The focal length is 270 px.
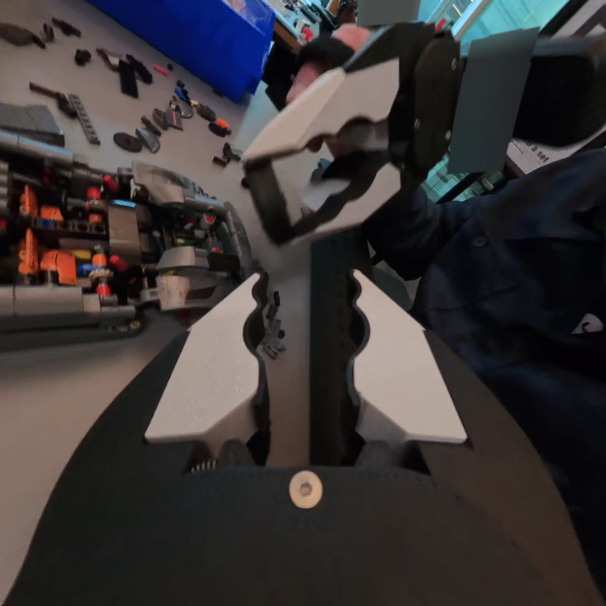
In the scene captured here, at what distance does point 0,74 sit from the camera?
0.23 m

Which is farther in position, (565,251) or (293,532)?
(565,251)

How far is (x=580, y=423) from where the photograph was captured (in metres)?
0.22

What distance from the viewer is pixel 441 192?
3.12m

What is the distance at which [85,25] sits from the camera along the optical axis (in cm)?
33.6

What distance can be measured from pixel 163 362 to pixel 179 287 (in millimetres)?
102

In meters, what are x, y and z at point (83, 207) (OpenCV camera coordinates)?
(-0.140, -0.061, 0.175)

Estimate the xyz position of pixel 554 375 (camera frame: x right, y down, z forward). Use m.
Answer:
(0.228, 0.065, 0.242)

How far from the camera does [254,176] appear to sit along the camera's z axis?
13.0cm

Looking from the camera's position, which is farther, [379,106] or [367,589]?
[379,106]

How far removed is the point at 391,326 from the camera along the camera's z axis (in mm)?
93

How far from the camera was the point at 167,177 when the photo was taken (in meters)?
0.21

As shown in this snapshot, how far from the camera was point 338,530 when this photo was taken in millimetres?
44

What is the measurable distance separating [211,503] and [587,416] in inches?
12.08

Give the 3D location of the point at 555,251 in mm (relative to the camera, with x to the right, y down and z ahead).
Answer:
(250, -52, 264)

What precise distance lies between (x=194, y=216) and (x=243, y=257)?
53 millimetres

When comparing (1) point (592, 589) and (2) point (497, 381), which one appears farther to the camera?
(2) point (497, 381)

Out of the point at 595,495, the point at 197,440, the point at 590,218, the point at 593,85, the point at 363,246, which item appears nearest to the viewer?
the point at 197,440

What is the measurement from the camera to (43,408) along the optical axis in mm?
147

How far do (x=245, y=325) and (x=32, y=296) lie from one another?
0.371 ft

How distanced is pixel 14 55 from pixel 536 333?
55.8 cm

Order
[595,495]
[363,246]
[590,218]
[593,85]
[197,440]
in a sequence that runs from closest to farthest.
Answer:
1. [197,440]
2. [593,85]
3. [595,495]
4. [590,218]
5. [363,246]

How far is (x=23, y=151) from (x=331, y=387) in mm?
261
